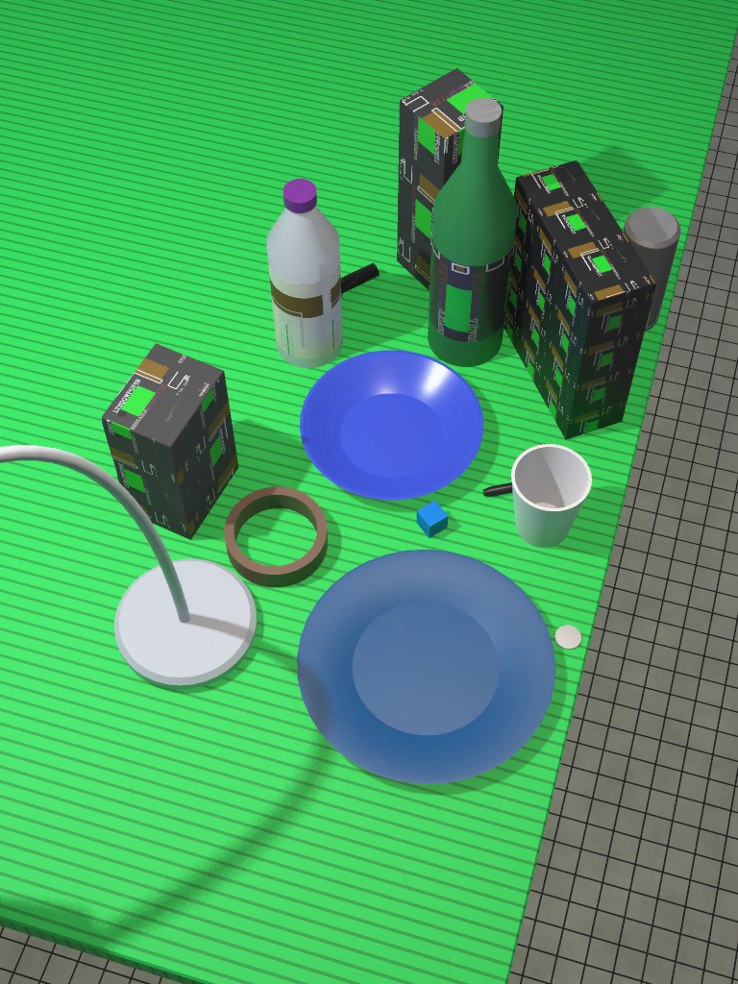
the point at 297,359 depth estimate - 4.6 feet.
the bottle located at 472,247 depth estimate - 4.1 feet.
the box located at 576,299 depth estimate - 4.0 feet.
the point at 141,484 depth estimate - 4.1 feet.
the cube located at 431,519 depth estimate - 4.2 feet.
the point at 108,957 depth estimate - 3.7 feet.
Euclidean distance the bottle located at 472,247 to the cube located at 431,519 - 0.8 feet.
